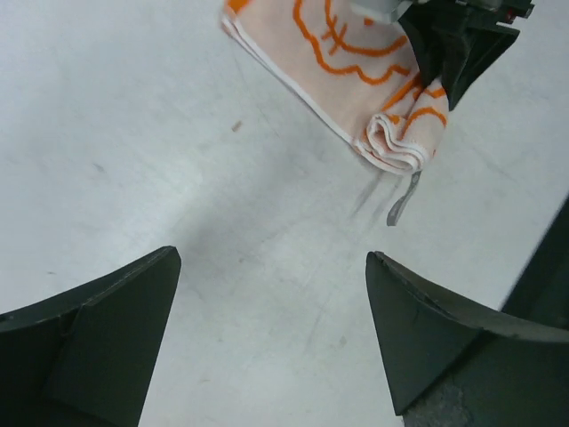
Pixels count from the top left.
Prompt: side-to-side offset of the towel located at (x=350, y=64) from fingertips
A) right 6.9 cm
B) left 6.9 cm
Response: A) right 6.9 cm

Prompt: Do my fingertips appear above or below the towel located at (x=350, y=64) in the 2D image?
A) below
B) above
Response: A) below

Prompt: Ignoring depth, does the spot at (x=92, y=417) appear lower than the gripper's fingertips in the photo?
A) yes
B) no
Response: A) yes

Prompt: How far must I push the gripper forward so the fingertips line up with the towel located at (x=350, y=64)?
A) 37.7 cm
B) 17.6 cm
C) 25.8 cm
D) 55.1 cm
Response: C) 25.8 cm

